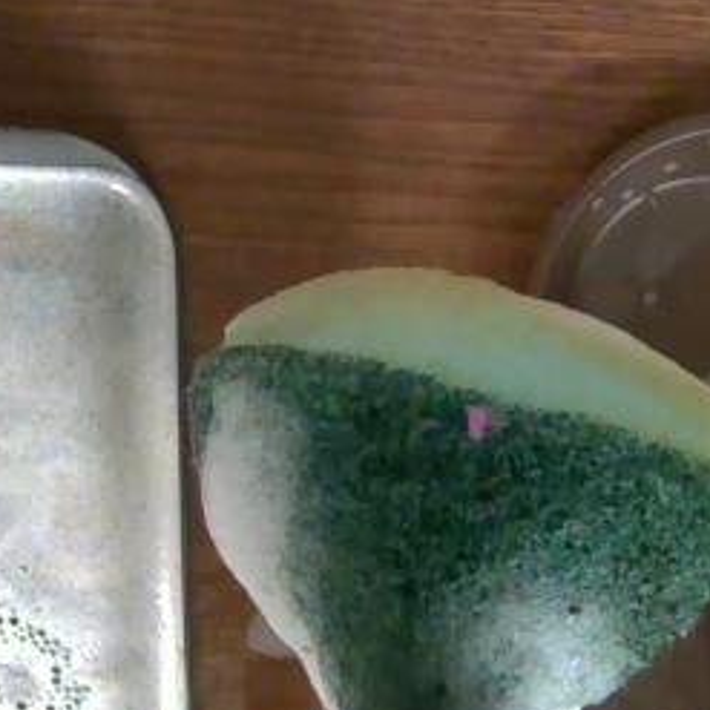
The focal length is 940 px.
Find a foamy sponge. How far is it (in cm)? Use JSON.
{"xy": [487, 481], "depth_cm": 7.4}
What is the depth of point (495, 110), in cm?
22.3
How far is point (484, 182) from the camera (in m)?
0.226
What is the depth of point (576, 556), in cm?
7.6
